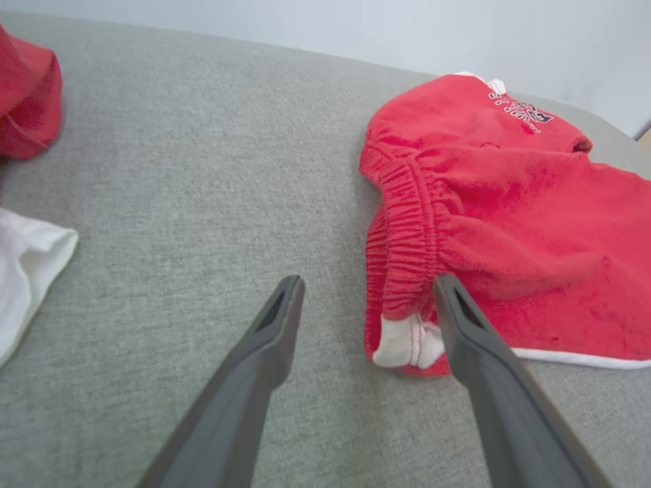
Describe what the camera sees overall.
A red garment with white trim and an elastic waistband lies folded and rumpled on a grey surface, with two dark gripper fingers in front of it. Some more red and white fabric is partly visible at the left edge. A pale, plain area is behind the surface.
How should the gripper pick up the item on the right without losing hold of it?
Pinch a thick fold, lift slowly
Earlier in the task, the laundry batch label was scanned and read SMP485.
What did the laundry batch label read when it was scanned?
The laundry batch label read SMP485.
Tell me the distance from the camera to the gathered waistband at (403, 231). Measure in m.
0.119
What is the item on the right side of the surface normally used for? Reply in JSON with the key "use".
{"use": "wearing as clothing"}
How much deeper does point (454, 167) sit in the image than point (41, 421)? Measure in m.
0.063
